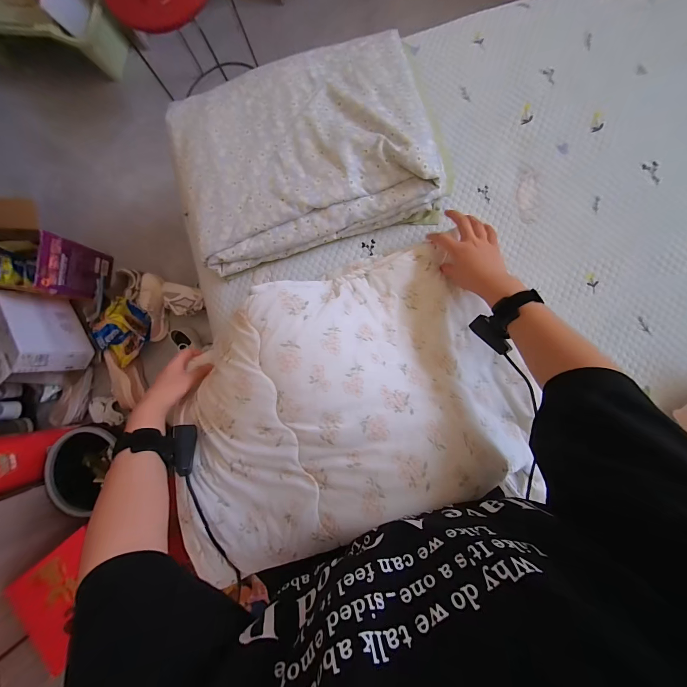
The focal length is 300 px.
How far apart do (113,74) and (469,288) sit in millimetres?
1589

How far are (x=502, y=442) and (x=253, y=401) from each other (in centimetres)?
38.7

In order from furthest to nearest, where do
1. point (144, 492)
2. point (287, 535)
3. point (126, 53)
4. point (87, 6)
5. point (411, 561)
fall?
point (126, 53), point (87, 6), point (287, 535), point (144, 492), point (411, 561)

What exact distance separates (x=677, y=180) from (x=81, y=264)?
1587mm

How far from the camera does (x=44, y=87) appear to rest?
4.158 ft

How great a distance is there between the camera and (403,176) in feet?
1.750

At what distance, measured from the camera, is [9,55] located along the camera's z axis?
1.196 meters

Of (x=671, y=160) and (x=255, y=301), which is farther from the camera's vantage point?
(x=671, y=160)

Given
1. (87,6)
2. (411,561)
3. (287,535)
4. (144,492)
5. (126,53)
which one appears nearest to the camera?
(411,561)

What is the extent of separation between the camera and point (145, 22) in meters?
0.774

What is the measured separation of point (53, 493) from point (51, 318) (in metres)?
0.554

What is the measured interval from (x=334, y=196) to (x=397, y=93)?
0.689ft

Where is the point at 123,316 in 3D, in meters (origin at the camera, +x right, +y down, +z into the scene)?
(-0.696, -0.084, 0.949)

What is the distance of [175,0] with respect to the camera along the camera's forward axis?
78.2 centimetres

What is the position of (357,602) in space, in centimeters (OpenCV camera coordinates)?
(1.1, 20.9, 24.1)

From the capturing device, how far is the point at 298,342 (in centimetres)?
43.2

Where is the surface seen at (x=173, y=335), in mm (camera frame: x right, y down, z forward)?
(-602, -27, 1064)

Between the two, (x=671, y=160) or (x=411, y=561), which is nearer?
(x=411, y=561)

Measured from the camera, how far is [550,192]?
1.891 feet

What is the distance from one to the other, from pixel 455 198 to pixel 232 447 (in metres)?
0.610

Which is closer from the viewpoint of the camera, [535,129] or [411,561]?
[411,561]

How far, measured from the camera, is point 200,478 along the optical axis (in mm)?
458

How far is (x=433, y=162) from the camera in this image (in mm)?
508
